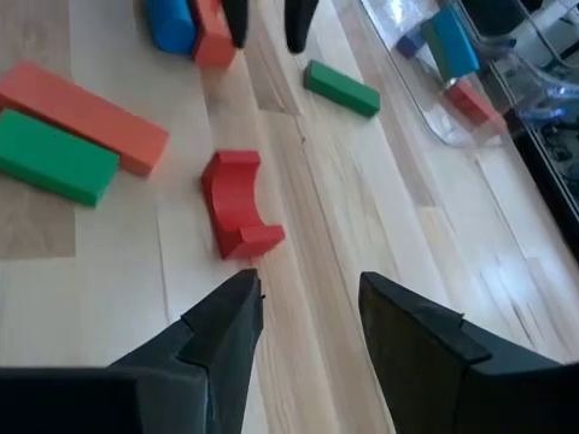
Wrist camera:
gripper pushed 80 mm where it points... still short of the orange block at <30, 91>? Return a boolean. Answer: True
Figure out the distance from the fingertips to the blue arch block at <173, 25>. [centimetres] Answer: ~23.4 cm
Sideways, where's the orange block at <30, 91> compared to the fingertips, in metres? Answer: Left: 0.143 m
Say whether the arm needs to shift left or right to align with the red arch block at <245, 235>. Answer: Left
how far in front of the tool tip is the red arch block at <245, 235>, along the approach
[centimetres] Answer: ~10.2 cm
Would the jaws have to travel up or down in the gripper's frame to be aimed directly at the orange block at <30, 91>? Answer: Up
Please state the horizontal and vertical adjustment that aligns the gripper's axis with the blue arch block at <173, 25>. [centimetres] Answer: Left: 8.1 cm; up: 8.6 cm
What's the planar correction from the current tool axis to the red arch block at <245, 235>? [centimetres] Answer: Left: 2.7 cm; down: 2.9 cm
